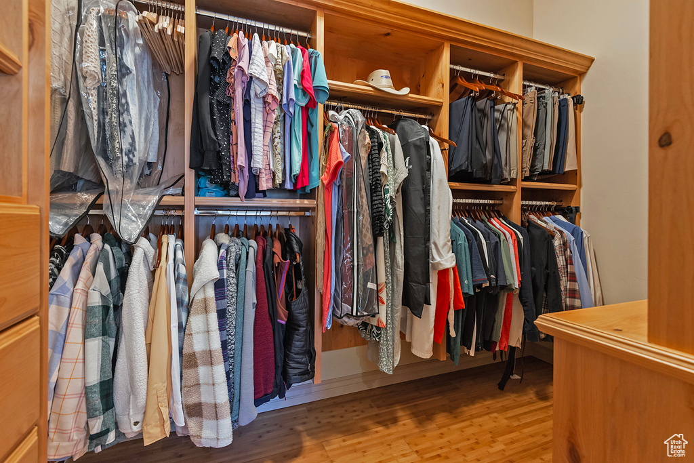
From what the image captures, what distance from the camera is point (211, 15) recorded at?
1.49 metres

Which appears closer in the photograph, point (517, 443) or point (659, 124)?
point (659, 124)

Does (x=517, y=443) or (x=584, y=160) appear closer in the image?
(x=517, y=443)

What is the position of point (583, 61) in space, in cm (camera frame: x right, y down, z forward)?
(173, -125, 227)

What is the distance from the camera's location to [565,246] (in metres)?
2.04

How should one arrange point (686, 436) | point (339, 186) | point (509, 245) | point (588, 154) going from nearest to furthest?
1. point (686, 436)
2. point (339, 186)
3. point (509, 245)
4. point (588, 154)

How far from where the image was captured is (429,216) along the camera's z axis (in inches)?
65.1

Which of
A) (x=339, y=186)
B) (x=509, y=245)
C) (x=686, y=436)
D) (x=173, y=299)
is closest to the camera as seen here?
(x=686, y=436)

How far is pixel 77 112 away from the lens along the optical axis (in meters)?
1.19

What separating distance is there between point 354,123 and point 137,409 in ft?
5.09

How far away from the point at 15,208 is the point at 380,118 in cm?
197

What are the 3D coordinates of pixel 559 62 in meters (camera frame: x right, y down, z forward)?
(1.52, -1.21, 2.21)

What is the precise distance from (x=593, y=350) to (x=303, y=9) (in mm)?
1804

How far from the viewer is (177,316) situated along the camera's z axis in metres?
1.29

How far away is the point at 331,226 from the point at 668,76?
1188mm

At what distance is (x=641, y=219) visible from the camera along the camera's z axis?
200 cm

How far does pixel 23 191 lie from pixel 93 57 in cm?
78

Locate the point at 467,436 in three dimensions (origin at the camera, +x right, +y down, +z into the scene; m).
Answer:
(0.65, 1.11, 1.67)

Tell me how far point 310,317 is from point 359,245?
0.52m

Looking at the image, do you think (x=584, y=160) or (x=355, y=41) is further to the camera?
(x=584, y=160)

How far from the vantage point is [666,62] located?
49 centimetres

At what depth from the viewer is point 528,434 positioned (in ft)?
5.55

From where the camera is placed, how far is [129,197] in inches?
49.8
